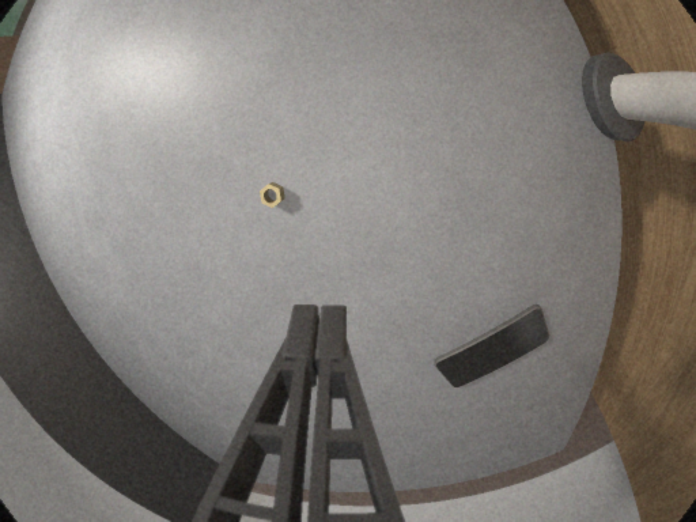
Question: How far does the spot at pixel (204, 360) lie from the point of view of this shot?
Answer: That's 14.4 inches.

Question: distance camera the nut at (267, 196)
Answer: Depth: 8.9 inches.

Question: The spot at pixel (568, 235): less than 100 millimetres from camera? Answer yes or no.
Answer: no

